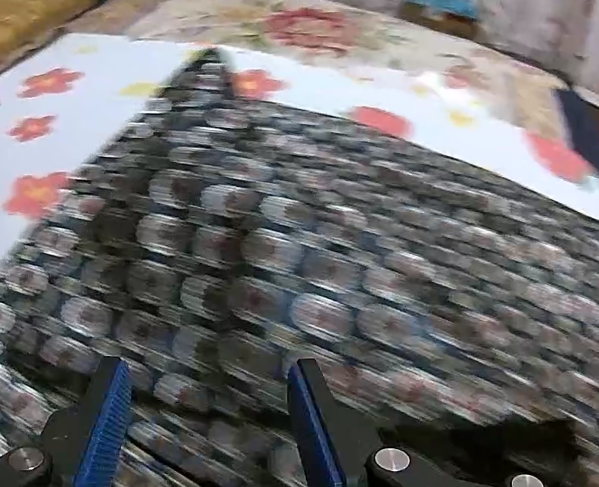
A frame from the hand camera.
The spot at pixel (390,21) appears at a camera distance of 1207 mm.
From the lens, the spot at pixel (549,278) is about 202 mm away.
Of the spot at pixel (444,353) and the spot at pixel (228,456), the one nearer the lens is the spot at pixel (228,456).
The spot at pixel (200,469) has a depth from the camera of 127 mm.
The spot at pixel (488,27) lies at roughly 1672 mm from the camera.
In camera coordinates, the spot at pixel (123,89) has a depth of 284 mm.
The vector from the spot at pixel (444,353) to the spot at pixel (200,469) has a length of 97 mm.
